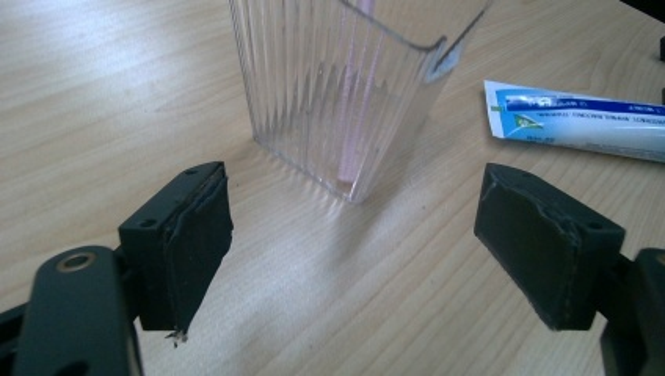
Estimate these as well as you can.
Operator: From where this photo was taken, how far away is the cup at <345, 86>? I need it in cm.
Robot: 13.0 cm
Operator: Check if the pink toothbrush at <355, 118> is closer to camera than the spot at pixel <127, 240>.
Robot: no
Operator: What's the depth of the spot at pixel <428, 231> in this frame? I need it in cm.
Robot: 19.1 cm
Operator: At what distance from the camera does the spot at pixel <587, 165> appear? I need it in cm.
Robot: 23.6 cm
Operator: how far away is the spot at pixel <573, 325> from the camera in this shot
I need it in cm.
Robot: 7.0 cm
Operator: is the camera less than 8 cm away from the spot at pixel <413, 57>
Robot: no
